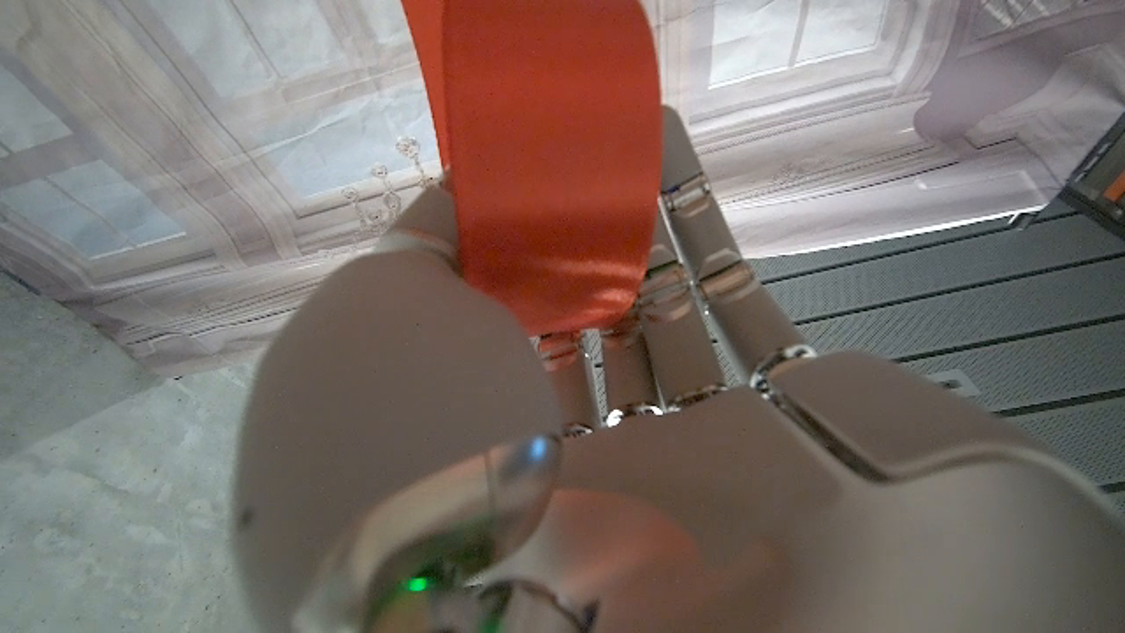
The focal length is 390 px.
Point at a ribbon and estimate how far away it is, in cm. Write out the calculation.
Position in the image: (545, 160)
Endpoints: (447, 174), (659, 131)
Size in pixels = √((659 - 447)² + (174 - 131)²) = 216 px
Physical size ≈ 4.2 cm
Depth = focal length × physical size / size in pixels = 390 × 4.2 / 216 = 7.6 cm
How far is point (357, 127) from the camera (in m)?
0.463
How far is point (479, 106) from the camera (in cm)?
6.9
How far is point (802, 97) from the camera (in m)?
0.460
